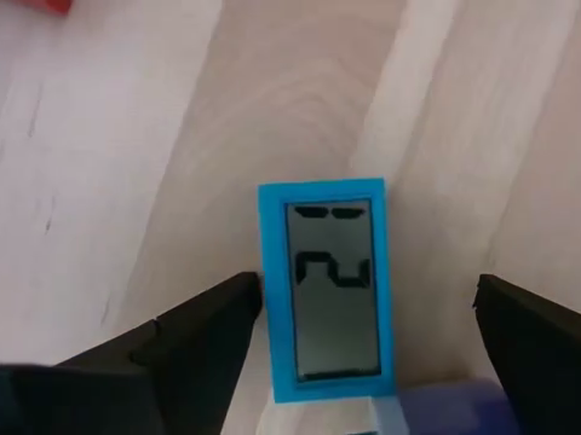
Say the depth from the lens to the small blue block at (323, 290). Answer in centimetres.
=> 9.8 cm
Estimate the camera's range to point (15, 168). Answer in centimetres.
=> 10.9 cm
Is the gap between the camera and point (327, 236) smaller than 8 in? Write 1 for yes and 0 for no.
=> 1
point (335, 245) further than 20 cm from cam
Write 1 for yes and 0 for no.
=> 0
